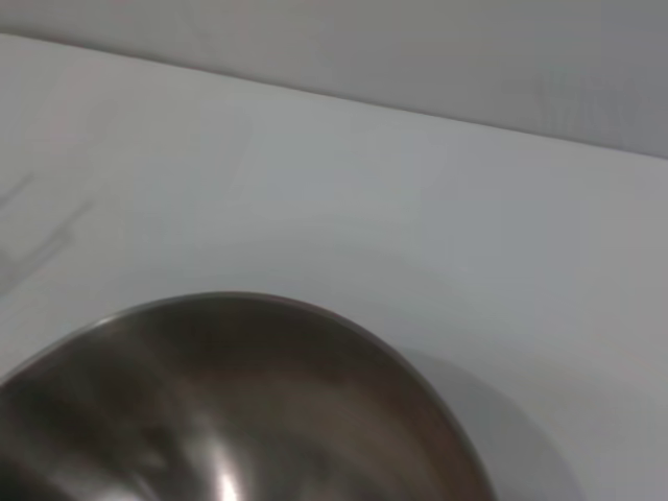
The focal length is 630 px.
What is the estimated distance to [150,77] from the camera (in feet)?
1.641

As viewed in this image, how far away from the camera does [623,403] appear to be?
0.971ft

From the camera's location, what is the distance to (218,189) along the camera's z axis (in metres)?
0.414

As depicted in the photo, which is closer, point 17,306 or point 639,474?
point 639,474

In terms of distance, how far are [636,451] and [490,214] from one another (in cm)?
14.7

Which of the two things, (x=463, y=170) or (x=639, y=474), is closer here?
(x=639, y=474)

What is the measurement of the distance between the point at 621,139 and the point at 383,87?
0.151 meters

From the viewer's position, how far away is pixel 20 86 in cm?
52.9

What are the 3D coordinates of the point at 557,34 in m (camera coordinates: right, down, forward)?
(0.114, -0.114, 0.335)

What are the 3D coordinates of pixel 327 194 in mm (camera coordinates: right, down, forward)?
(-9, -36, 397)

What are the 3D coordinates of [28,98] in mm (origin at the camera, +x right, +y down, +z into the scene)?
(-252, -124, 514)

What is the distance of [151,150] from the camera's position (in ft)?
1.468

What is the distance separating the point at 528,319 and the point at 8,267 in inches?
12.51

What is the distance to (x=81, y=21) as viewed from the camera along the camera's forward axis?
1.662 ft

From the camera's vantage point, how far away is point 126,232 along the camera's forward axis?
1.328 ft

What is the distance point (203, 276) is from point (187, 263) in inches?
0.59

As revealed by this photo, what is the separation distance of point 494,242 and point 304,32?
0.183m

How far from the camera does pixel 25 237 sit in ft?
1.368

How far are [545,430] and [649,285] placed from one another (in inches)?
3.72

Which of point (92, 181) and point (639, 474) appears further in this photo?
point (92, 181)

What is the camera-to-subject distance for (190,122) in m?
0.459
